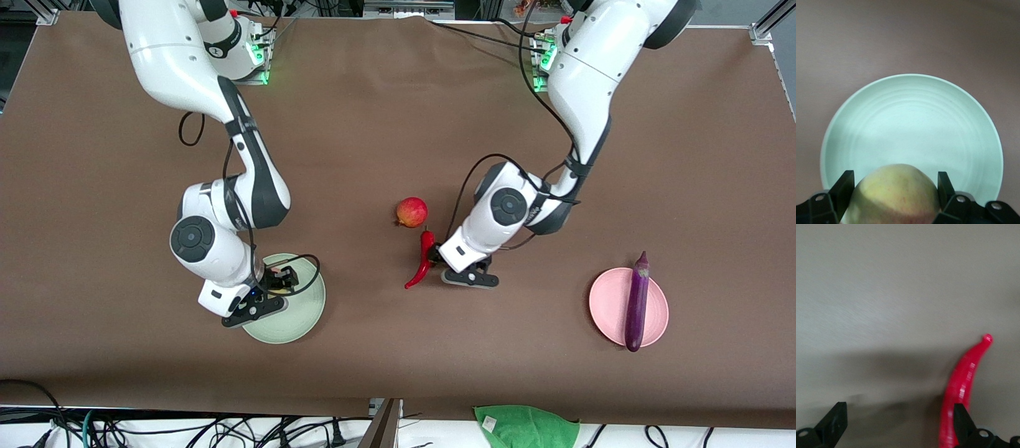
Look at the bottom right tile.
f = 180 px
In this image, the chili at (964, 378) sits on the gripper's right.
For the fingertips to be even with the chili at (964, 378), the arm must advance 1.4 cm.
